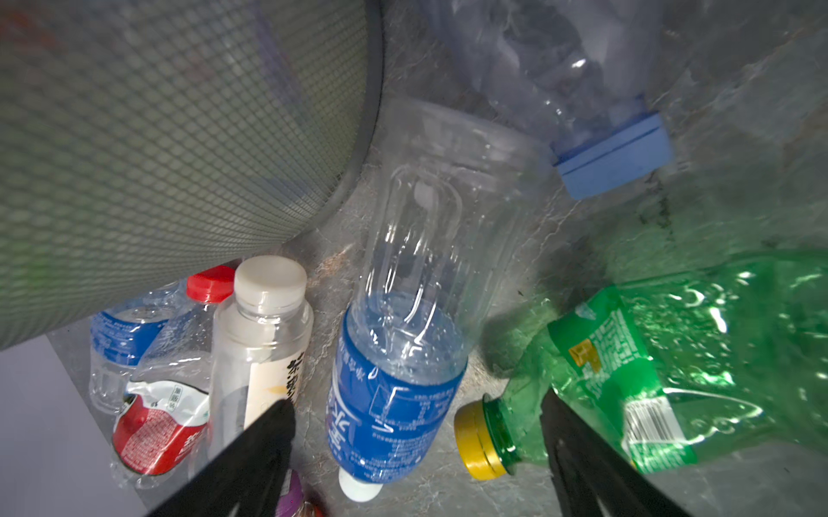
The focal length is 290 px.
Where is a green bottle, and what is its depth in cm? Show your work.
Location: (688, 361)
Edge pixels: (634, 282), (657, 470)
Span in pixels = sqrt((657 - 634)^2 + (470 - 282)^2) = 189 px
Physical span: about 7.3 cm
Depth = focal length * physical span / span in pixels = 290 * 7.3 / 189 = 11.2 cm
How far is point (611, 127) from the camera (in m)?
0.091
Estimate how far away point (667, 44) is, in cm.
11.1
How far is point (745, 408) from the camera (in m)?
0.098
